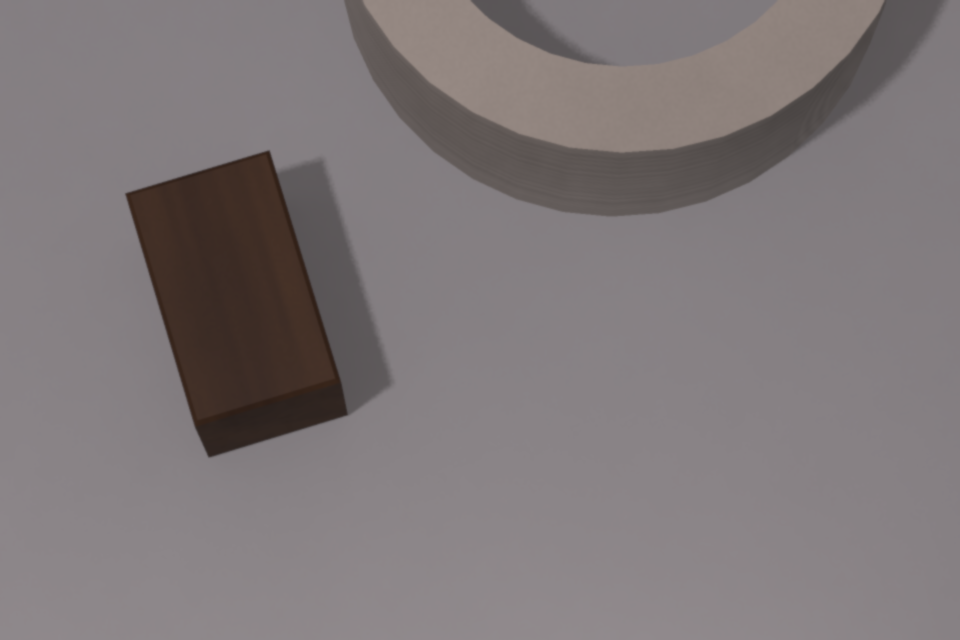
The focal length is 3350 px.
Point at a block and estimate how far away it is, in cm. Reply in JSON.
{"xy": [237, 304], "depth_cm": 61.4}
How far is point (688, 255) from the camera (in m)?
0.651
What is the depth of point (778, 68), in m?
0.609
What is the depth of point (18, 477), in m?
0.642
